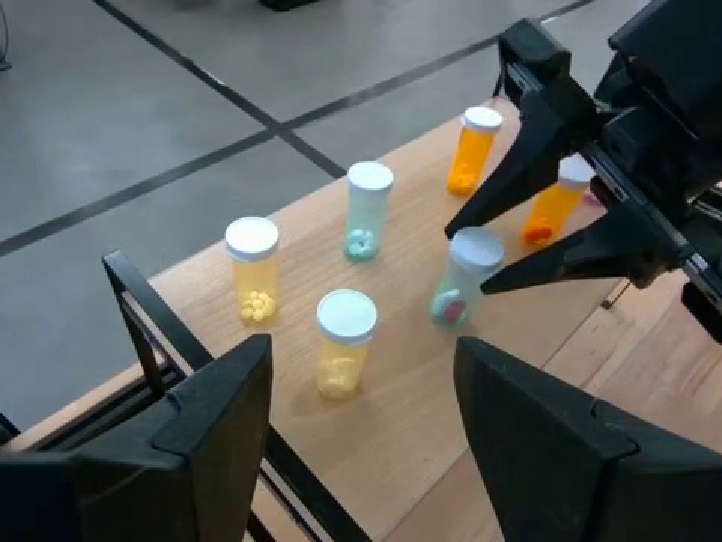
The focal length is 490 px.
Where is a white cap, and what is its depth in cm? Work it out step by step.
Position in the image: (346, 307)
Edge pixels: (318, 317), (376, 317)
Size in the image = 376 − 318 = 58 px
Physical size ≈ 2.6 cm
Distance from the camera = focal length × physical size / size in the image = 490 × 2.6 / 58 = 22.0 cm
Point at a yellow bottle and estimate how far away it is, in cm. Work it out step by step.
Position in the image: (480, 119)
Edge pixels: (457, 195), (486, 108)
Size in the image = √((486 − 457)² + (195 − 108)²) = 92 px
Physical size ≈ 6.5 cm
Distance from the camera = focal length × physical size / size in the image = 490 × 6.5 / 92 = 34.6 cm
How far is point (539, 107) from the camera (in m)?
0.26
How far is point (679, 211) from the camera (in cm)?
24.0
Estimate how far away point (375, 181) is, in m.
0.28
